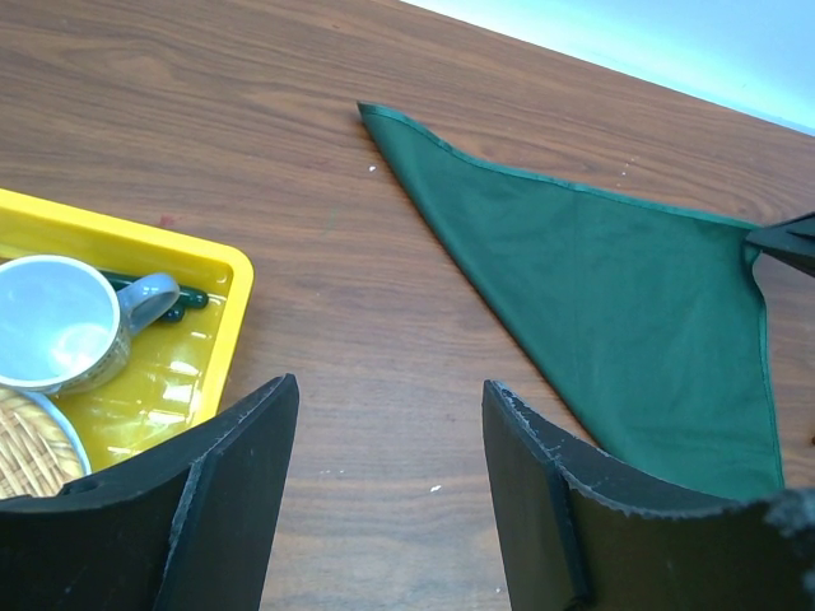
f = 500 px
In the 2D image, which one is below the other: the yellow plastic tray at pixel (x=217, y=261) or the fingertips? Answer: The fingertips appear below the yellow plastic tray at pixel (x=217, y=261) in the 2D image.
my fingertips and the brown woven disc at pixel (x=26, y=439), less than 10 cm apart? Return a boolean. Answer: false
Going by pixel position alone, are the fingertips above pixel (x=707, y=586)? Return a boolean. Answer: True.
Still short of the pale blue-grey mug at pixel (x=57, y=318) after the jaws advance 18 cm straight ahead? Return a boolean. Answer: false
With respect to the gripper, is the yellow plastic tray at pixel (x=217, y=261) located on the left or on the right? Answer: The yellow plastic tray at pixel (x=217, y=261) lies to the gripper's left.
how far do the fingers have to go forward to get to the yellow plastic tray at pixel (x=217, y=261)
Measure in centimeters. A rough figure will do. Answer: Along the gripper's pointing direction, the yellow plastic tray at pixel (x=217, y=261) lies ahead of the fingertips by 15 cm.
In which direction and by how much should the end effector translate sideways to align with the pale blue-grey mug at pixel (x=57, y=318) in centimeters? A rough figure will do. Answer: In the left-right direction, the pale blue-grey mug at pixel (x=57, y=318) is displaced from the claw by 19 cm to the left.
